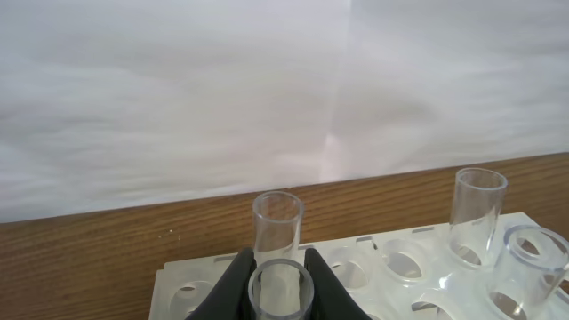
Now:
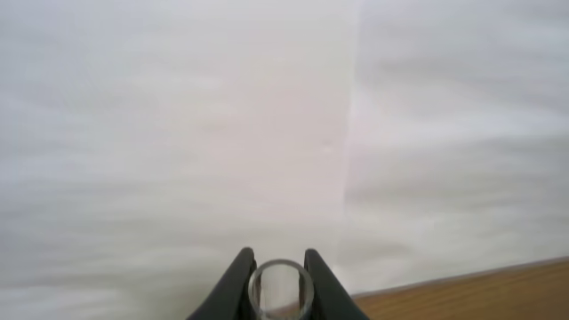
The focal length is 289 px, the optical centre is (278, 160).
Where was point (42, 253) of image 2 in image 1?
out of view
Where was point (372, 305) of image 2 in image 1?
[370, 191]
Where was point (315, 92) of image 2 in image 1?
out of view
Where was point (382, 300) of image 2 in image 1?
[382, 186]
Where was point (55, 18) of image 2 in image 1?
out of view
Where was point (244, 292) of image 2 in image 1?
on the gripper
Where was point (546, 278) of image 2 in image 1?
out of view
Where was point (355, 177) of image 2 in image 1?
out of view
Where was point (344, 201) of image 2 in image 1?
[343, 23]
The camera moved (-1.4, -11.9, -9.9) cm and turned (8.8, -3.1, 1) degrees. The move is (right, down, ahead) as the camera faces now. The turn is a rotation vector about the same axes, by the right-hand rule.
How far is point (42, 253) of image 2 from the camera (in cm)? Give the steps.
Same point in image 1: out of view, so can't triangulate
Depth by eye ≈ 29.3 cm
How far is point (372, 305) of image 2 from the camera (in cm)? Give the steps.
Same point in image 1: (370, 191)
Lens distortion: small
Without the rotation = (370, 191) rotated by (-8.8, 3.1, -1) degrees = (391, 236)
Parallax in y = 236 - 305 = -69 px
Pixels from centre = 236 - 160 = 76 px
Depth = (focal length * move down - pixels from centre * move ahead) / parallax = (289 * (-11.9) - 76 * (-9.9)) / (-69) = (-3439.1 - (-752.4)) / (-69) = -2686.7 / (-69) = 38.9 cm
